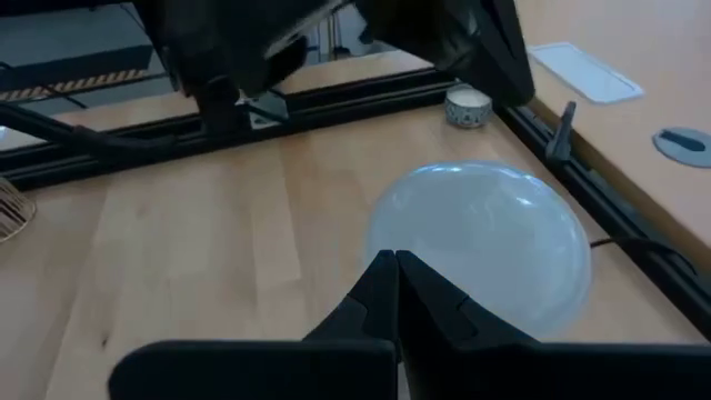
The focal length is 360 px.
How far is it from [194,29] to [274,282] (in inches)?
11.03

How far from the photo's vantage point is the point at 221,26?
5.57 inches

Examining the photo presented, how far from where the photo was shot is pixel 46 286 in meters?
0.358

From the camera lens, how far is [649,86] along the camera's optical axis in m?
0.534

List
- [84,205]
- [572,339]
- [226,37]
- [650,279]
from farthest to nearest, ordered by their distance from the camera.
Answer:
[84,205], [650,279], [572,339], [226,37]

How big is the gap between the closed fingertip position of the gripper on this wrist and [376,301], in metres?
0.038

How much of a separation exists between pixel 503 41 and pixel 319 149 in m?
0.340

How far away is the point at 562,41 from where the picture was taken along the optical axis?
2.140 feet

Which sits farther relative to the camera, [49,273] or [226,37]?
[49,273]

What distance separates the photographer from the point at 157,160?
0.477 m

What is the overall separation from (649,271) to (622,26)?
59.4cm

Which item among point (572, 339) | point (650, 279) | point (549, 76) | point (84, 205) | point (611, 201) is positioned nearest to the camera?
point (572, 339)

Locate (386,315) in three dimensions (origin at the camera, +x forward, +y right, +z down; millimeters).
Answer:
(66, 5, 21)

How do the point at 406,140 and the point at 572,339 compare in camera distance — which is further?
the point at 406,140

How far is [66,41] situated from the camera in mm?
2087

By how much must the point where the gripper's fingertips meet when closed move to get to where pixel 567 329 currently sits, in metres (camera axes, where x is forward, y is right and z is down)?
(0.183, 0.159, 0.086)

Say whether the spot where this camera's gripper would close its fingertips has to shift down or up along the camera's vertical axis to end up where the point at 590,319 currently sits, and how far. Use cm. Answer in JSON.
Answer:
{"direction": "down", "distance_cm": 8.0}

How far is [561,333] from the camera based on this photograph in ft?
0.952

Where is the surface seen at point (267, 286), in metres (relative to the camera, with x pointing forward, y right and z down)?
(0.342, -0.087, 0.080)

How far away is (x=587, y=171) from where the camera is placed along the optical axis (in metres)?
0.399

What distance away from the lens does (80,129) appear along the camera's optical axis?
431mm

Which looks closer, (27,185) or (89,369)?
(89,369)

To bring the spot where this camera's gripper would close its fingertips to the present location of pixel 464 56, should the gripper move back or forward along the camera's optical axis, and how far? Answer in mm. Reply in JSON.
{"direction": "forward", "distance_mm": 57}

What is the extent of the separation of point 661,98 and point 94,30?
9.099 ft

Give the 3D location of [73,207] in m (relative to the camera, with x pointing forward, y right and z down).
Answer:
(0.434, -0.345, 0.007)

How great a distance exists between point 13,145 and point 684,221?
0.837 meters

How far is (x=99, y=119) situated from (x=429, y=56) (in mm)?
579
